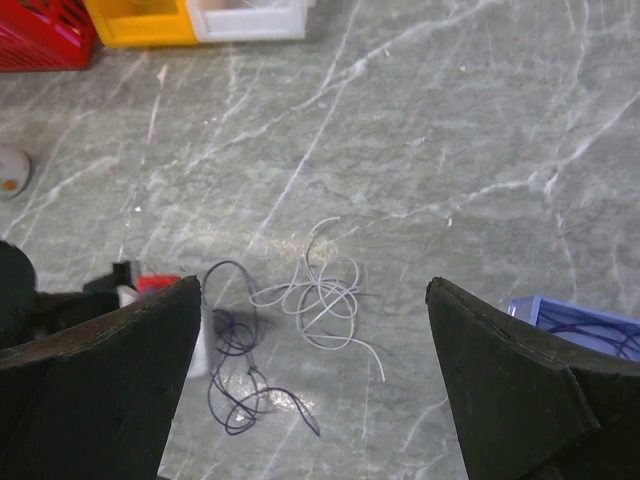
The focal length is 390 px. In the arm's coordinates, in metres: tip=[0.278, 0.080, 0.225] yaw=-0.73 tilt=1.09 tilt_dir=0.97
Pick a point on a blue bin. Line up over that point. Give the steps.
Blue bin: pixel (603, 332)
Spot straight below the gripper: (381, 304)
Offset right in the image ≈ 0.176 m
Offset up in the image ≈ -0.024 m
Image right, in the arm's axes = (cos(yaw), sin(yaw)) = (cos(-0.73), sin(-0.73)) = (0.745, -0.667)
Image up, in the arm's axes = (-sin(yaw), cos(yaw)) = (0.667, 0.745)
Move = offset right × image right + offset up × image up = 0.176 × (0.745, -0.667) + (-0.024) × (0.667, 0.745) = (0.115, -0.135) m
New position = tip + move = (0.278, 0.080) + (0.115, -0.135) = (0.393, -0.055) m
Distance to move = √(0.115² + (-0.135)²) = 0.177 m
Lined up before the move (within 0.02 m)? 0.177 ≥ 0.02, so no
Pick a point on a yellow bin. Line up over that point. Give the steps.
Yellow bin: pixel (125, 22)
Spot straight below the gripper: (381, 304)
Offset right in the image ≈ -0.265 m
Offset up in the image ≈ 0.305 m
Image right, in the arm's axes = (cos(yaw), sin(yaw)) = (cos(-0.73), sin(-0.73)) = (0.745, -0.667)
Image up, in the arm's axes = (-sin(yaw), cos(yaw)) = (0.667, 0.745)
Move = offset right × image right + offset up × image up = -0.265 × (0.745, -0.667) + 0.305 × (0.667, 0.745) = (0.006, 0.404) m
New position = tip + move = (0.278, 0.080) + (0.006, 0.404) = (0.284, 0.484) m
Distance to move = √(0.006² + 0.404²) = 0.404 m
Lined up before the move (within 0.02 m)? 0.404 ≥ 0.02, so no
